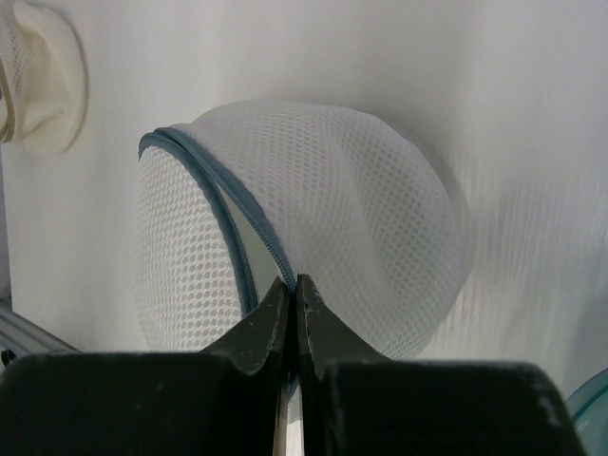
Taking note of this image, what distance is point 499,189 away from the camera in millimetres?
207

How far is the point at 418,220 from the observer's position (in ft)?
0.625

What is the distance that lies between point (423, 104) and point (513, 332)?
14.4cm

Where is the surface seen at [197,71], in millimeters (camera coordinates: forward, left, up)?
(313, 90, 135)

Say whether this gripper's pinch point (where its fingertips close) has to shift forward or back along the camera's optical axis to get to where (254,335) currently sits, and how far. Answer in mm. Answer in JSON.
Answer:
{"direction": "back", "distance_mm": 63}

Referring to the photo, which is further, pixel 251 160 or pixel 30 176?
pixel 30 176

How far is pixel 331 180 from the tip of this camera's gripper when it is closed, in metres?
0.046

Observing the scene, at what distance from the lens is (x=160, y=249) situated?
0.167 metres

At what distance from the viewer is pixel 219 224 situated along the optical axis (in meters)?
0.144

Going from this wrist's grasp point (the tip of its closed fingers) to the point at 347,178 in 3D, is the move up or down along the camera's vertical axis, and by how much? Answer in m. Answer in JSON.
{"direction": "up", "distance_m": 0.044}

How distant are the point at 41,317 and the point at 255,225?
55.1 centimetres

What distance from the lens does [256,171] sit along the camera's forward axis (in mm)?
144

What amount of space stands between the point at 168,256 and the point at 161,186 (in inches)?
1.27

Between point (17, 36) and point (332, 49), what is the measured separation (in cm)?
38.0

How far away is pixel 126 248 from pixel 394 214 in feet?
1.048

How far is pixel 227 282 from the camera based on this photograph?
0.467 ft

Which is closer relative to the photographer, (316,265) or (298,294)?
(298,294)

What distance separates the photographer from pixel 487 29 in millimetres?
200

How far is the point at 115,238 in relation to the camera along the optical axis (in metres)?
0.407

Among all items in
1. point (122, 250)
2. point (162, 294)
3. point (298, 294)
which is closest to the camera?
point (298, 294)

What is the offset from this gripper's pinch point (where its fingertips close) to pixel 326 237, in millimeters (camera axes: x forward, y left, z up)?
(3, -13, 18)

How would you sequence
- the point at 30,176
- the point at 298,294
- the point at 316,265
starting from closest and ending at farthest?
the point at 298,294, the point at 316,265, the point at 30,176

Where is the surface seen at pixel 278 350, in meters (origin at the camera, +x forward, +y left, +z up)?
(0.078, 0.005, -0.025)

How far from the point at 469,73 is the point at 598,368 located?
0.566ft

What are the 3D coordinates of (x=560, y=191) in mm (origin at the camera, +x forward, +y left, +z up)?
(193, -134, 21)

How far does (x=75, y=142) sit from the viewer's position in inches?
16.71

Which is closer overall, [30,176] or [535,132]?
[535,132]
